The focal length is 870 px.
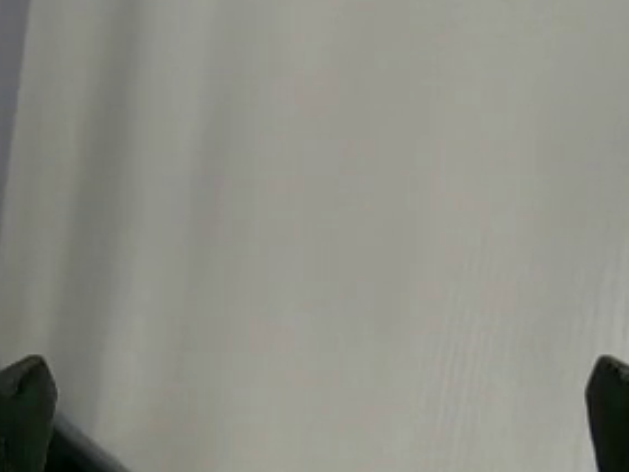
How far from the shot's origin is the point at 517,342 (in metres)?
0.293

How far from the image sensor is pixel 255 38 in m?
0.451

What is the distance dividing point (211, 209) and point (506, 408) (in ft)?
0.749

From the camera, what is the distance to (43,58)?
0.728 metres

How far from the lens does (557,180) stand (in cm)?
28.5

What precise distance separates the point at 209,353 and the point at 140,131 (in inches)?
6.66

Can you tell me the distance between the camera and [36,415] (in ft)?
0.460

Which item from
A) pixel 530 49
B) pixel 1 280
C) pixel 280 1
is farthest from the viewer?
pixel 1 280

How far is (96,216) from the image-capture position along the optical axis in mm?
605

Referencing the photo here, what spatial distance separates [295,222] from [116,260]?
205mm

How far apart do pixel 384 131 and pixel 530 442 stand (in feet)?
0.464

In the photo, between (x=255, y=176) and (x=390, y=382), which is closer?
(x=390, y=382)

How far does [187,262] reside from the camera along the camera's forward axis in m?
0.492

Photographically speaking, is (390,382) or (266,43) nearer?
(390,382)

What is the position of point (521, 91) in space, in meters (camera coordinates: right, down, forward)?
(0.072, -0.050, 0.301)

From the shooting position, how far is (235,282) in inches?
17.60

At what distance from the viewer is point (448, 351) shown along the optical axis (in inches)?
12.56

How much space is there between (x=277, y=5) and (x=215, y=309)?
159mm

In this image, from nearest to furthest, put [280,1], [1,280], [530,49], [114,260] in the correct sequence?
1. [530,49]
2. [280,1]
3. [114,260]
4. [1,280]

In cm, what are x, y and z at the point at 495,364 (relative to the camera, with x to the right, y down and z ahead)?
(6.3, 4.5, 30.0)

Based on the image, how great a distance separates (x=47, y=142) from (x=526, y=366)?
0.514 m

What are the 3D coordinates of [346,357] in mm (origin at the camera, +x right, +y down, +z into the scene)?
(14, 52, 367)

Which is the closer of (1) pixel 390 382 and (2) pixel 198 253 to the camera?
(1) pixel 390 382
